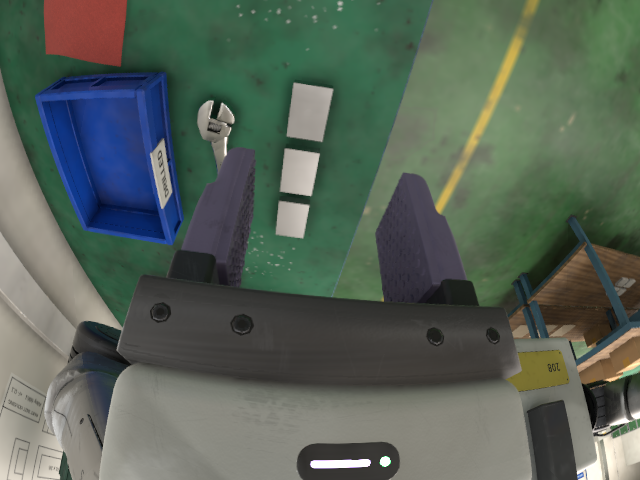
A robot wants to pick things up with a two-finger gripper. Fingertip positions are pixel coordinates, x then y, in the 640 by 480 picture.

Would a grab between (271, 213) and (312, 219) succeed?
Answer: Yes

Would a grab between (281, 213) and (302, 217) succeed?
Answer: No

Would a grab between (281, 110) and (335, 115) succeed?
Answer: Yes

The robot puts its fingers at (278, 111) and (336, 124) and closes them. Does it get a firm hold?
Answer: Yes

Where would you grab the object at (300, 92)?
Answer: [[282, 106], [335, 114]]

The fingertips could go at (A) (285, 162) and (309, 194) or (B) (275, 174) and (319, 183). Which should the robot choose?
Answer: B

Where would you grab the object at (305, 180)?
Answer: [[276, 165], [322, 172]]

